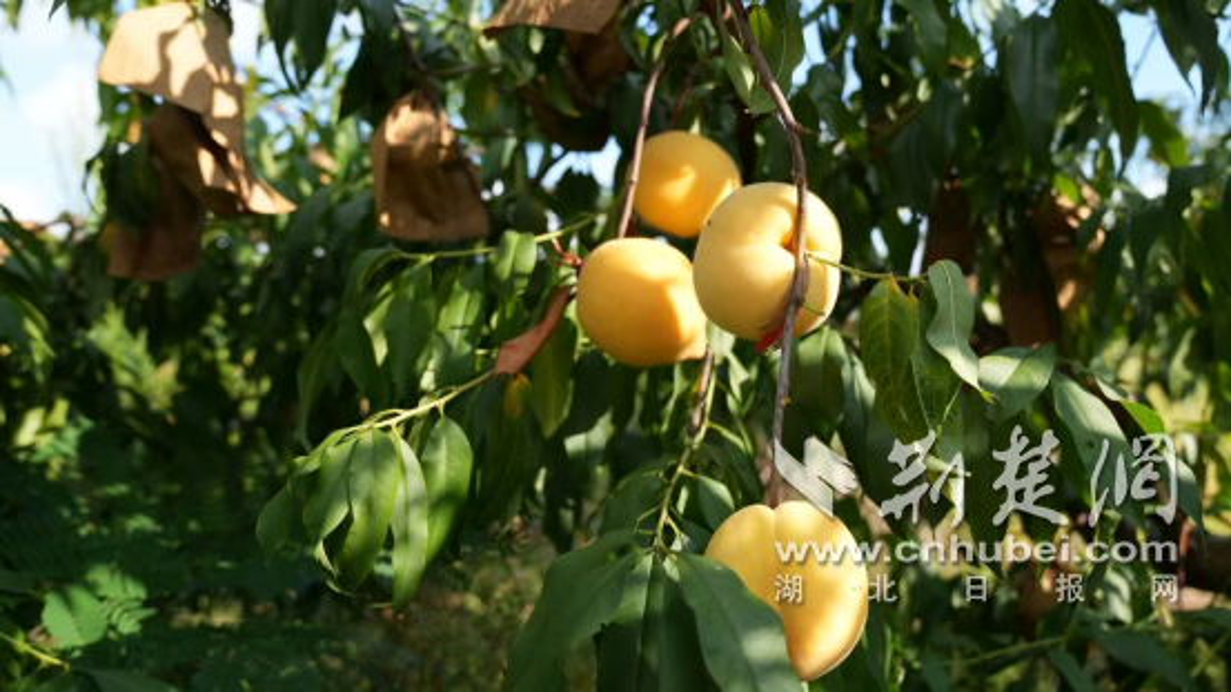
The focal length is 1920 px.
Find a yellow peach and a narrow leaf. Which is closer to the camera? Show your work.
Yellow peach: at (820, 581), depth ≈ 89.3 cm
Narrow leaf: at (410, 528), depth ≈ 101.7 cm
Comparison: 89.3 < 101.7
Closer: yellow peach
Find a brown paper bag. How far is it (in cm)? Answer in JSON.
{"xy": [424, 176], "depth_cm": 137.5}
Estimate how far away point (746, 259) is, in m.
0.940
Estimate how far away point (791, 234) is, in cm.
95.4
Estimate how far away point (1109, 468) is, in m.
0.950
